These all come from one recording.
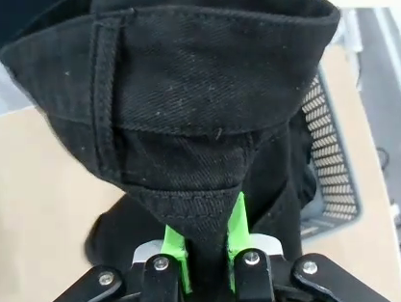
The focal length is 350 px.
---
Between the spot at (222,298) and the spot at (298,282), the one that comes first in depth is the spot at (298,282).
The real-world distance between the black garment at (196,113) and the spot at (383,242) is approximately 71.0 centimetres.
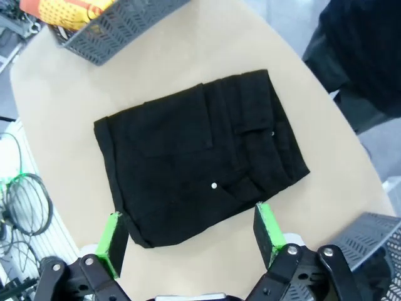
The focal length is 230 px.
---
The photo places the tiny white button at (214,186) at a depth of 34.8 centimetres.
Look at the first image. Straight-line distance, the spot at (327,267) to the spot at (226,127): 5.1 centimetres.
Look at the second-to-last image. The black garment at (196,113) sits 9.6 centimetres from the camera.
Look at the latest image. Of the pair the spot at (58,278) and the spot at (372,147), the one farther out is the spot at (372,147).
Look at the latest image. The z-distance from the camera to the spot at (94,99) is 43.0 centimetres.
